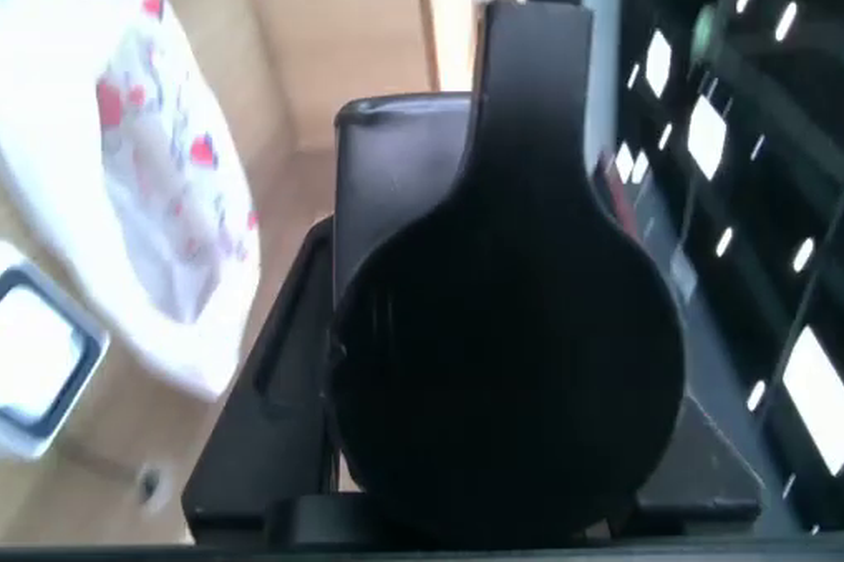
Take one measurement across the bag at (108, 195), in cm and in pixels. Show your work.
Physical span ≈ 18.2 cm
Edges: (37, 231), (229, 135)
Span in the image = sqrt((229 - 37)^2 + (231 - 135)^2) = 215 px
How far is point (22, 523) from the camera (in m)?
0.373
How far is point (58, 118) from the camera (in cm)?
35.6
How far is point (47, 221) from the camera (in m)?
0.395
